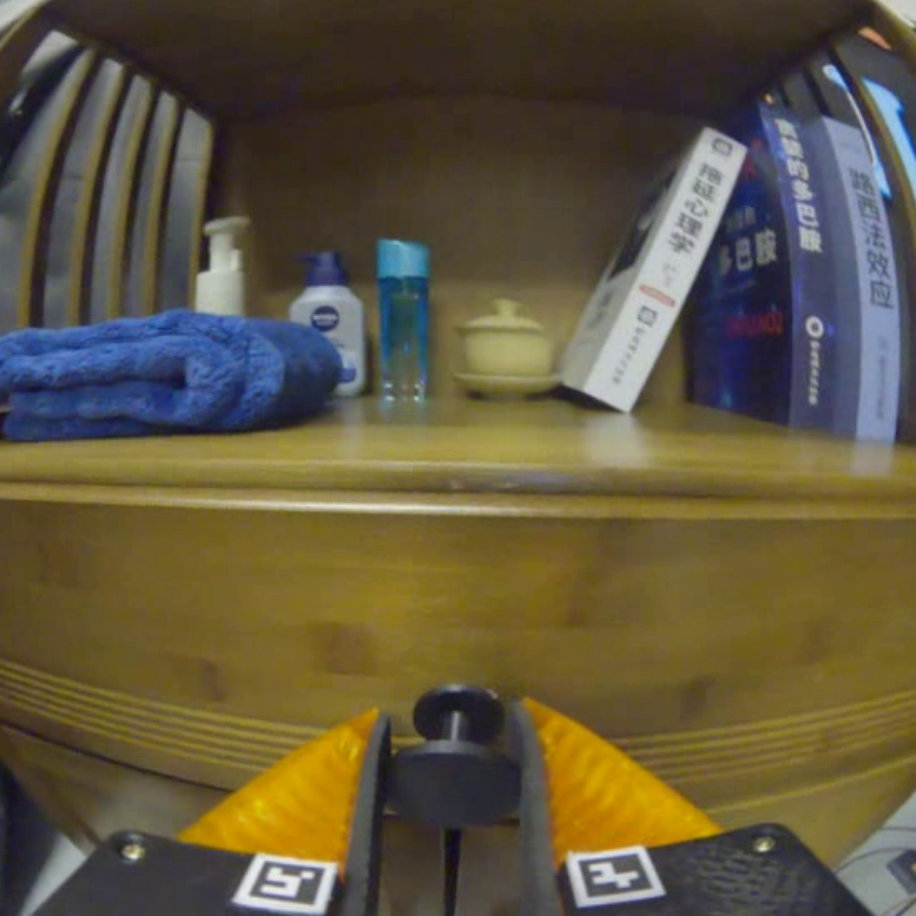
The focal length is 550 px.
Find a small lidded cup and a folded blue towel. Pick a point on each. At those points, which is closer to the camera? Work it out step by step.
Small lidded cup: at (508, 341), depth: about 36.1 cm
Folded blue towel: at (156, 375), depth: about 20.0 cm
Depths: 20.0 < 36.1
Closer to the camera: folded blue towel
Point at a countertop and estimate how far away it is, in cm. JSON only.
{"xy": [475, 463], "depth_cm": 14.7}
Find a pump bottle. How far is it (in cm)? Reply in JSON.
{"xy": [223, 271], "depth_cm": 38.4}
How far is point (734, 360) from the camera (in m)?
0.344
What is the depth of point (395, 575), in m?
0.146
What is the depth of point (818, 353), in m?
0.263
